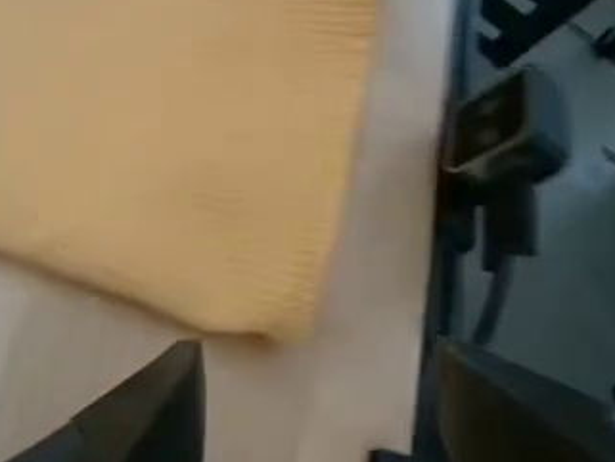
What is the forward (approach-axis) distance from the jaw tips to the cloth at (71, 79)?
4.6 in.
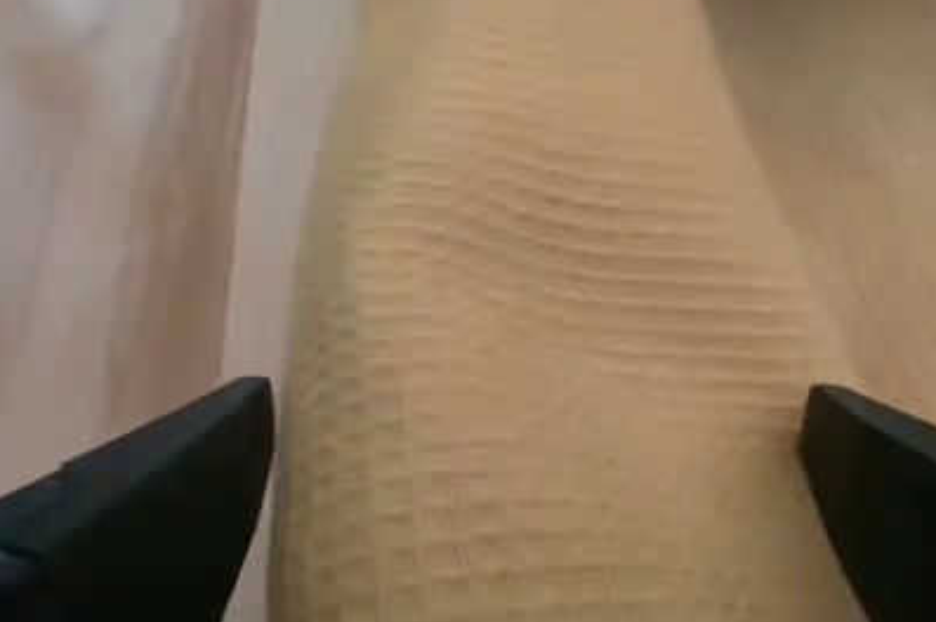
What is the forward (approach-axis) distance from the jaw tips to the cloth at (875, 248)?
2.3 in.
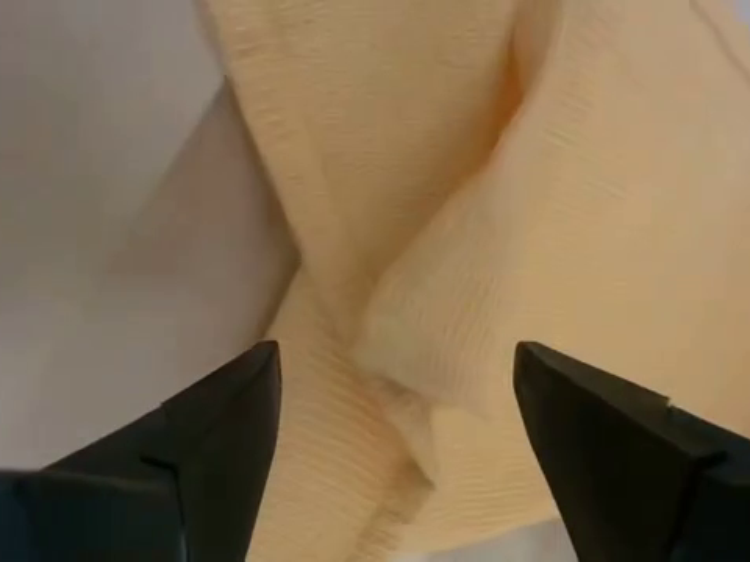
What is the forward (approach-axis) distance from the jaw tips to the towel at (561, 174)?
3.7 in.
